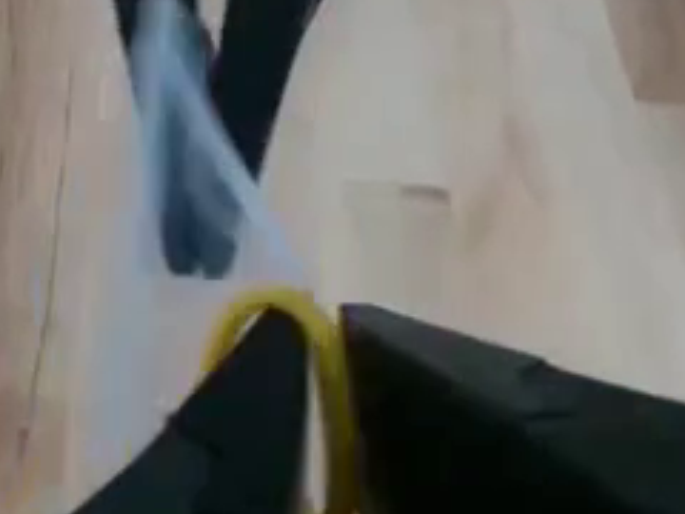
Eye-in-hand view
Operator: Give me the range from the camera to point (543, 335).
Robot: It's roughly 13.1 in from the lens.
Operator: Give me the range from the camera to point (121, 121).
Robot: It's roughly 13.4 in from the lens.
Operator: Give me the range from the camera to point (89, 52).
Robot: It's roughly 13.9 in from the lens.
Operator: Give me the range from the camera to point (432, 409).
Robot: It's roughly 3.1 in from the lens.
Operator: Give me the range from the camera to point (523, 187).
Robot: It's roughly 14.3 in from the lens.
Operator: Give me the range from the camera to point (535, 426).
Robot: It's roughly 2.7 in from the lens.
